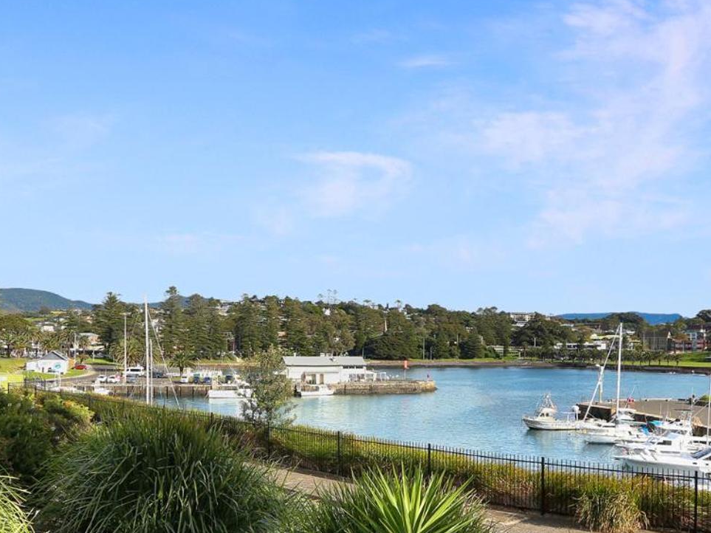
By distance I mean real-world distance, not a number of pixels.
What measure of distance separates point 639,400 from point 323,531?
63417mm

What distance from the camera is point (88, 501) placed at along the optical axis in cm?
744

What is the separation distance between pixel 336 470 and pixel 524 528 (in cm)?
698

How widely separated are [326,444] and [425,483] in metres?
15.7

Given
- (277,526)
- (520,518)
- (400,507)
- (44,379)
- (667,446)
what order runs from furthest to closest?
(44,379) > (667,446) > (520,518) > (277,526) > (400,507)

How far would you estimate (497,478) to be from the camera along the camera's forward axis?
17.0 metres

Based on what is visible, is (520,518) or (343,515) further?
(520,518)

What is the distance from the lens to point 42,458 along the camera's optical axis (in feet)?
31.9

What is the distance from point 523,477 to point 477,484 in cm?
95

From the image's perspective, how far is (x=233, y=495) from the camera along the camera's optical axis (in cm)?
758

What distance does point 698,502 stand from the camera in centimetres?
1454

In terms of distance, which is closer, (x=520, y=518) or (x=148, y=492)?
(x=148, y=492)

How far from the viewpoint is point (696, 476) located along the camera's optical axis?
1503 cm

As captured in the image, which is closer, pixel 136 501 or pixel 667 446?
pixel 136 501

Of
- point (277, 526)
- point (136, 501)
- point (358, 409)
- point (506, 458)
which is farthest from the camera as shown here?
point (358, 409)

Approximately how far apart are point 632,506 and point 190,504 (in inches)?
371

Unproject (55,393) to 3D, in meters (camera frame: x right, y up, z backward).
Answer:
(-10.80, -4.59, -28.62)

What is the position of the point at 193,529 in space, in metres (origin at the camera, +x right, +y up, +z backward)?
(-1.47, -2.38, -7.12)

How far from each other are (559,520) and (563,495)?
699mm

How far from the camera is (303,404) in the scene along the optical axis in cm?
7316

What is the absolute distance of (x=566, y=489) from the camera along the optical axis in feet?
51.4

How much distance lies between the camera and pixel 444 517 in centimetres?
535

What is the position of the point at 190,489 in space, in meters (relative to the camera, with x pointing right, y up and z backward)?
(-1.53, -2.07, -7.37)
